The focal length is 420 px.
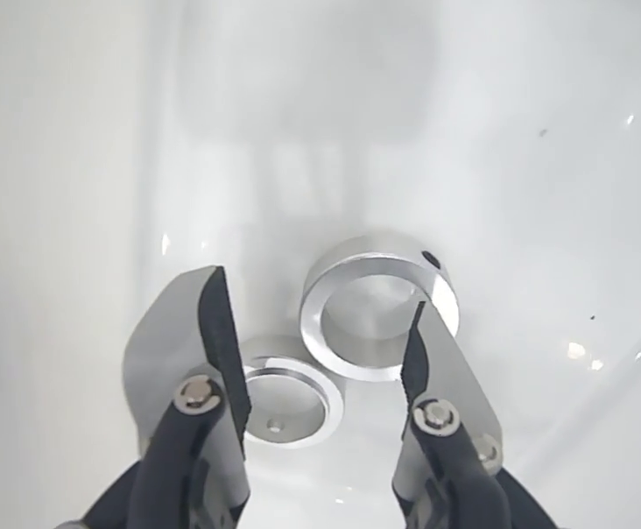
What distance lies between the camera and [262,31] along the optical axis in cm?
11.2

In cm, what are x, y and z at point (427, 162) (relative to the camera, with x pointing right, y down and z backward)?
(3.0, -2.9, -12.3)

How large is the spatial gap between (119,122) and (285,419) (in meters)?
0.116

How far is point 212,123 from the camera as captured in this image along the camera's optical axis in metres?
0.122

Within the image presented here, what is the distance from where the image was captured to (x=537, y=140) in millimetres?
118

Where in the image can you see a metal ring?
(375, 256)

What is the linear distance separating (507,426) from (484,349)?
0.042m

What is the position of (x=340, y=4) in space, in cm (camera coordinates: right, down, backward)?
(0.5, -6.3, -10.8)

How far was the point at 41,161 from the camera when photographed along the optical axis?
0.129 m

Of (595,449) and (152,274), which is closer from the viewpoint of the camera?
(152,274)

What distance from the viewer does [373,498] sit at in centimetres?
19.2

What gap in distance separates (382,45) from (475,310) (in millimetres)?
86

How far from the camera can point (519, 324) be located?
0.471 feet

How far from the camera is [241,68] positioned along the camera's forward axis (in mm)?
116

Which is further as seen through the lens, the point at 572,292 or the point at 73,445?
the point at 73,445

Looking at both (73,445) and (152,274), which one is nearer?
(152,274)

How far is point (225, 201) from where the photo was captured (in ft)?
0.432
